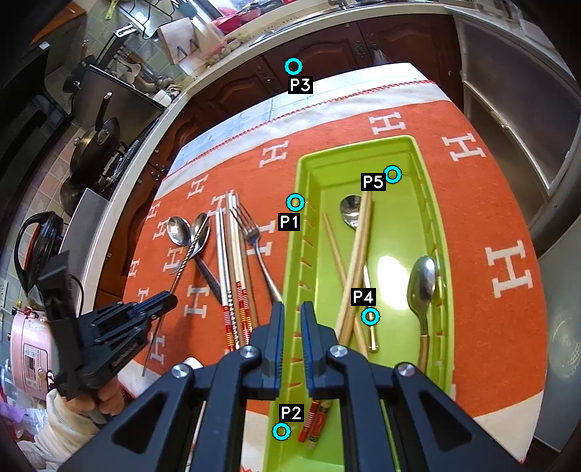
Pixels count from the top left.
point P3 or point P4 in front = point P4
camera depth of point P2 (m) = 0.127
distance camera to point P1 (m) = 0.192
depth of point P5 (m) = 0.205
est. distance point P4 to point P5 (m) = 0.144
